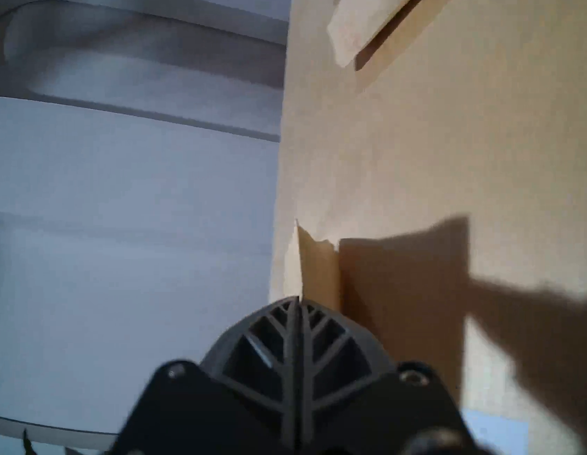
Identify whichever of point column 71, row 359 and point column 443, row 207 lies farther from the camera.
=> Point column 71, row 359
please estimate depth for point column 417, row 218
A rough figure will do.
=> 187 millimeters
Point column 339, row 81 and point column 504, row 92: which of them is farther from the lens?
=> Point column 339, row 81
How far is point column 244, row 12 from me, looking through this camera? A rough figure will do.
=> 1750 millimeters
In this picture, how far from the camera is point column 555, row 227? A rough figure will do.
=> 111 millimeters
